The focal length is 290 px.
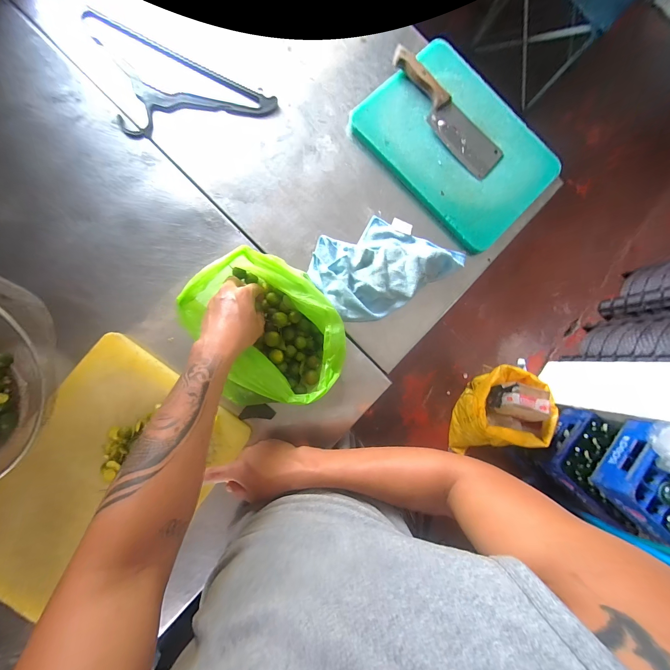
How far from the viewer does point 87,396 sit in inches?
18.32

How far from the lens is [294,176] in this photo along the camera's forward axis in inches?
22.33

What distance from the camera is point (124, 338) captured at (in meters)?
0.488

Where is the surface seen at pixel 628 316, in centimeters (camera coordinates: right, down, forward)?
(136.9, -8.6, 133.3)

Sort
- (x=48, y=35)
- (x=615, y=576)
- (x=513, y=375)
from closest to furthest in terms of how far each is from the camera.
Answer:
(x=615, y=576), (x=48, y=35), (x=513, y=375)

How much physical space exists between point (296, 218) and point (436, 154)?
31.9 cm

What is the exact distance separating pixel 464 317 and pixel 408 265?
39.19 inches

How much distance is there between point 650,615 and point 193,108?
0.841 meters

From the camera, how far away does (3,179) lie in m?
0.496

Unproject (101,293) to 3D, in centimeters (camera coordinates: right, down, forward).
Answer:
(-42.1, -7.4, 51.4)

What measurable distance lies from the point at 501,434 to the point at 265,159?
1193 mm

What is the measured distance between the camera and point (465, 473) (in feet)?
1.130

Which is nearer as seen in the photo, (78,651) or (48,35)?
(78,651)

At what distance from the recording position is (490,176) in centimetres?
60.0

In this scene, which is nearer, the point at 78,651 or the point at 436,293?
the point at 78,651

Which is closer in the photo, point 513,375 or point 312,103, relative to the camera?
point 312,103

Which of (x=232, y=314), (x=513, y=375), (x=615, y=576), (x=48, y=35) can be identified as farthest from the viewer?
(x=513, y=375)

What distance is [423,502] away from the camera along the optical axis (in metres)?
0.363

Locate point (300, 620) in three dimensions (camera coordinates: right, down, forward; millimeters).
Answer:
(-23, 191, 191)

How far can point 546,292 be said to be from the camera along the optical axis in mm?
1528

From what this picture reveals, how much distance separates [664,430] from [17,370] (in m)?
1.540

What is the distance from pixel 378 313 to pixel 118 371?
46.2cm

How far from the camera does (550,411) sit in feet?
3.526
